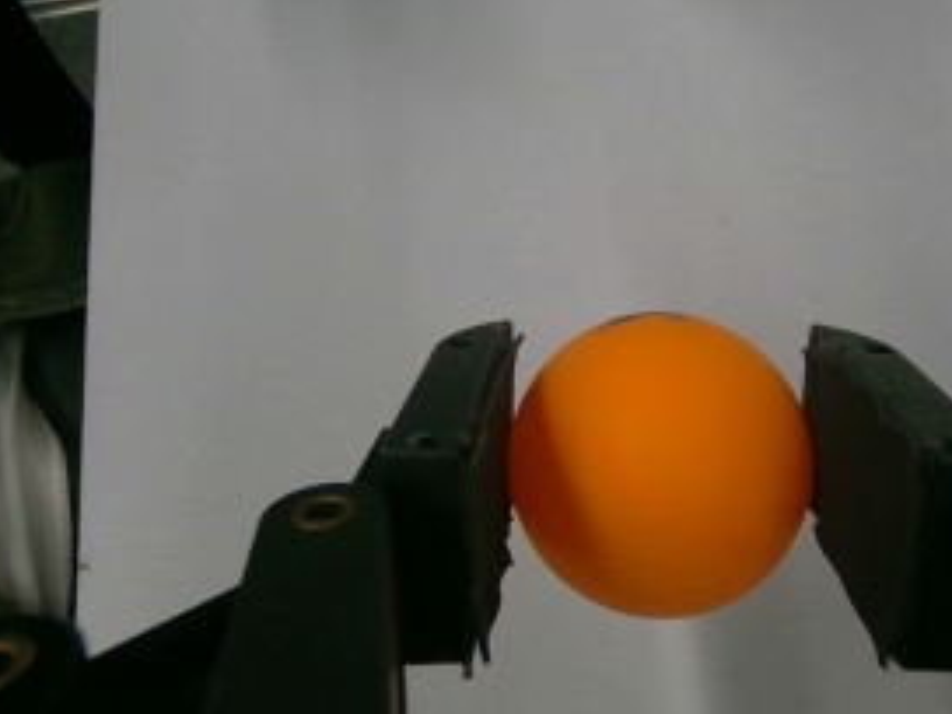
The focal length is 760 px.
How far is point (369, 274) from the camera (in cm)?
20.1
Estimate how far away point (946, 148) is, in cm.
19.9
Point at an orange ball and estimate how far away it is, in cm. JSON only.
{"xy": [659, 456], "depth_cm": 7.3}
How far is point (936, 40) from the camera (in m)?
0.210
